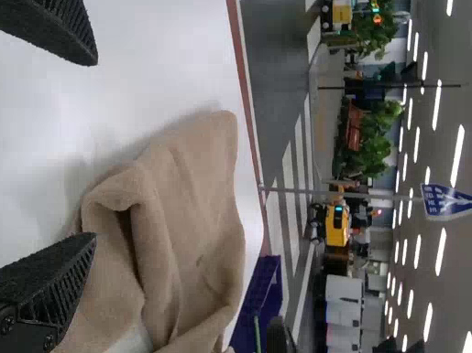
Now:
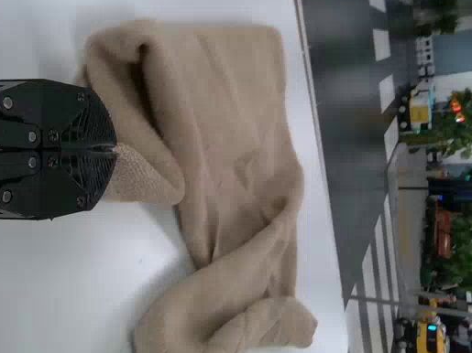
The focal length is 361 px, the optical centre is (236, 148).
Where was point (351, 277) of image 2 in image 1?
[272, 172]
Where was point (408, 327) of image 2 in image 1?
[319, 210]
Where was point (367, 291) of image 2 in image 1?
[286, 183]
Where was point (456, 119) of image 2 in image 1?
[374, 20]
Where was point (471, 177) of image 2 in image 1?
[382, 77]
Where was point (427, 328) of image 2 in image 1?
[335, 209]
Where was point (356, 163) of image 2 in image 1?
[280, 63]
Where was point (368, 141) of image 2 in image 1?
[292, 41]
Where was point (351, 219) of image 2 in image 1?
[273, 118]
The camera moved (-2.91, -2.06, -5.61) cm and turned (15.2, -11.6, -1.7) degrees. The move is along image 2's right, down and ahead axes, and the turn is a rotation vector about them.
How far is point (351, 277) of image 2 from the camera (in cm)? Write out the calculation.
In image 1: (272, 172)
Lens distortion: small
With the camera's turn undone = (272, 172) rotated by (-15.2, 11.6, 1.7) degrees = (351, 278)
Disparity in y = 278 - 277 = 1 px, too small to triangulate
Depth by eye ≈ 391.4 cm
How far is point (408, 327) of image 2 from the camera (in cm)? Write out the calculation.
In image 1: (319, 210)
Lens distortion: small
With the camera's turn undone = (319, 210) rotated by (-15.2, 11.6, 1.7) degrees = (409, 330)
Disparity in y = 330 - 327 = 3 px, too small to triangulate
Depth by eye ≈ 636.9 cm
